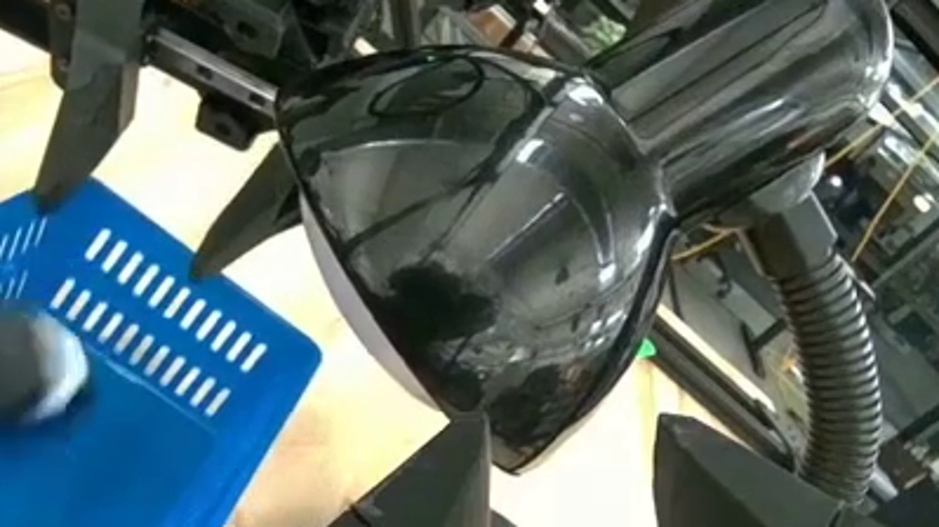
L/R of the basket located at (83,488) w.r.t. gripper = left
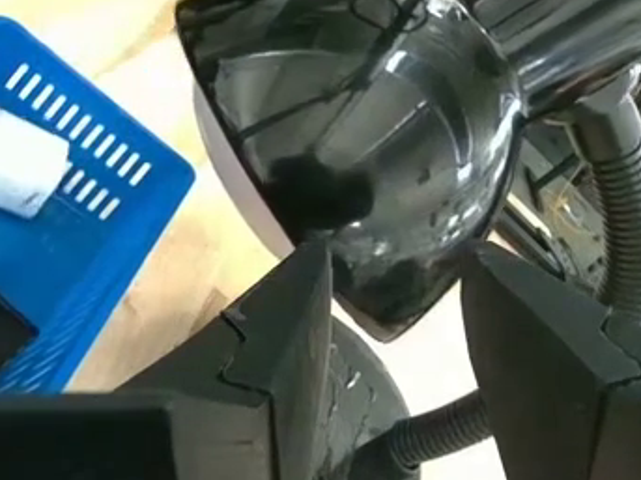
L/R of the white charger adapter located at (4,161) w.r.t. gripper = left
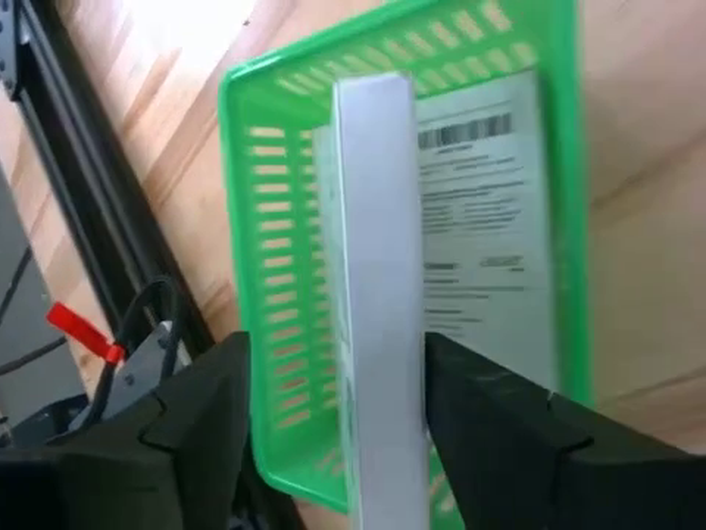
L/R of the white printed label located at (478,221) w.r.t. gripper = right
